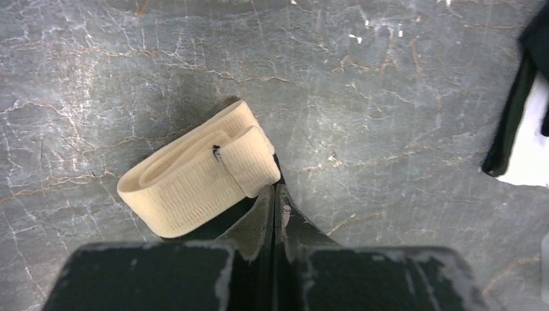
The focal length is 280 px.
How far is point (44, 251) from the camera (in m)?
0.138
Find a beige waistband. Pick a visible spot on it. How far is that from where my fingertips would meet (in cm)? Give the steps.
Where the fingertips would meet: pixel (275, 191), depth ~ 14.9 cm
Beige waistband: pixel (193, 179), depth ~ 12.6 cm
Ahead = object depth - fingertip depth = 12.6 - 14.9 = -2.3 cm
Right of the fingertips ~ -3.7 cm
Down from the fingertips ~ -0.8 cm
Straight-line distance = sqrt(ahead**2 + right**2 + down**2) = sqrt((-2.3)**2 + (-3.7)**2 + (-0.8)**2) = 4.4 cm
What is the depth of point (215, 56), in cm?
13.9
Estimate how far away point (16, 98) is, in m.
0.115
